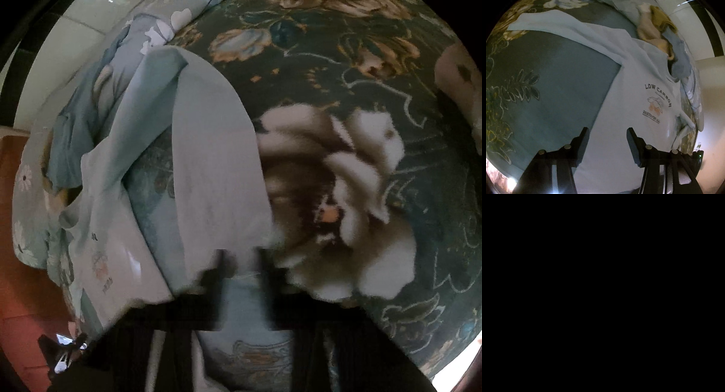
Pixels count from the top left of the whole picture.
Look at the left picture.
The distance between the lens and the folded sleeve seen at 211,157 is 149 millimetres.
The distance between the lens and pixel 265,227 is 131 millimetres.
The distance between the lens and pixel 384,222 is 95 millimetres.
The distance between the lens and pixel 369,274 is 97 millimetres.
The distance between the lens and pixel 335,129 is 111 millimetres.
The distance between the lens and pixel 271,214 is 130 millimetres.
